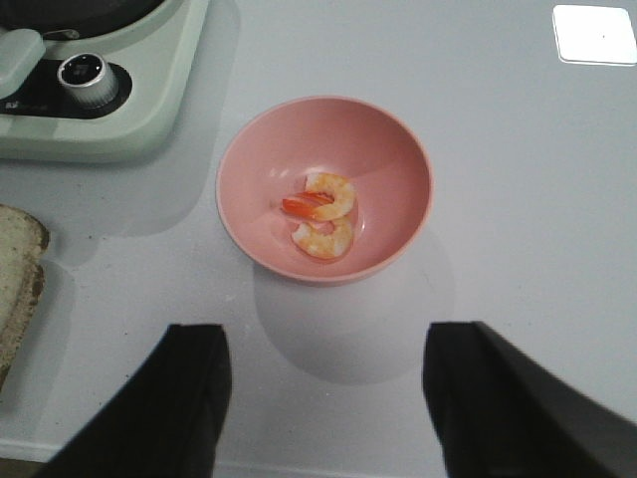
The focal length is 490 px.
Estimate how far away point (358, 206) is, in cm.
34.9
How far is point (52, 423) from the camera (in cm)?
30.0
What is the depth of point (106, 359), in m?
0.317
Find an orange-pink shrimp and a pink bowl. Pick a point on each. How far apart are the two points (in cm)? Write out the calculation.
Orange-pink shrimp: pixel (328, 189), depth ≈ 35.1 cm
Pink bowl: pixel (345, 136), depth ≈ 34.7 cm
Offset in the image plane ≈ 3.9 cm
Depth offset = 35.1 − 34.7 = 0.4 cm
Straight-line distance = √(offset in the image plane² + depth offset²) = √(3.9² + 0.4²) = 3.9 cm
